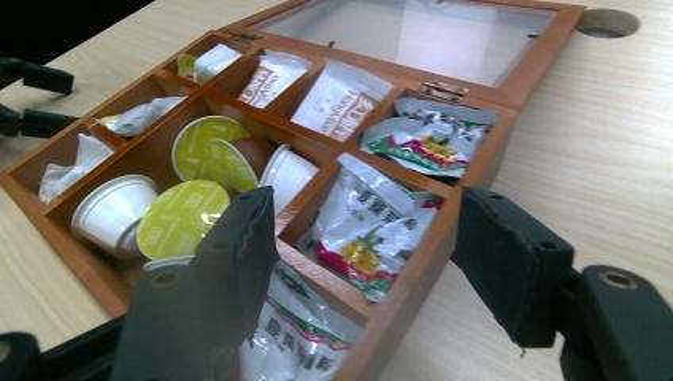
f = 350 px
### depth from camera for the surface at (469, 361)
approx. 161 mm

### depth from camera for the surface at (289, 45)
approx. 267 mm

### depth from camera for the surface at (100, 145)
approx. 230 mm

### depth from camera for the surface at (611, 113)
approx. 235 mm

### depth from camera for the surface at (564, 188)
approx. 207 mm

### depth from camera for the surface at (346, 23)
approx. 363 mm

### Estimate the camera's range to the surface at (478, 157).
approx. 166 mm

